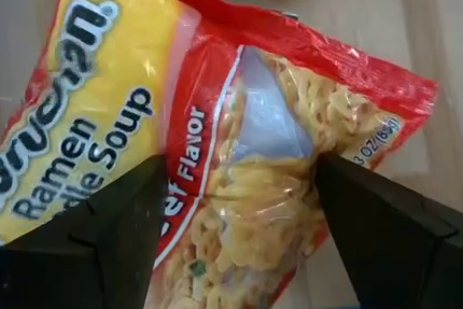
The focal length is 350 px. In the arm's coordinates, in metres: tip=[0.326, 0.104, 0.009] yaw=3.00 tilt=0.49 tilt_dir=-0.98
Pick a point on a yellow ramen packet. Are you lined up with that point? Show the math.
Yellow ramen packet: at (196, 127)
Spot straight below the gripper: (248, 176)
Offset right in the image ≈ -0.011 m
Offset up in the image ≈ 0.015 m
Image right, in the arm's axes = (cos(yaw), sin(yaw)) = (cos(3.00), sin(3.00)) = (-0.990, 0.141)
Image up, in the arm's axes = (-sin(yaw), cos(yaw)) = (-0.141, -0.990)
Move = offset right · image right + offset up · image up = -0.011 · (-0.990, 0.141) + 0.015 · (-0.141, -0.990) = (0.009, -0.016) m
New position = tip + move = (0.326, 0.104) + (0.009, -0.016) = (0.335, 0.088) m
Distance to move = √(0.009² + (-0.016)²) = 0.018 m
Lined up (within 0.02 m)? 0.018 < 0.02, so yes
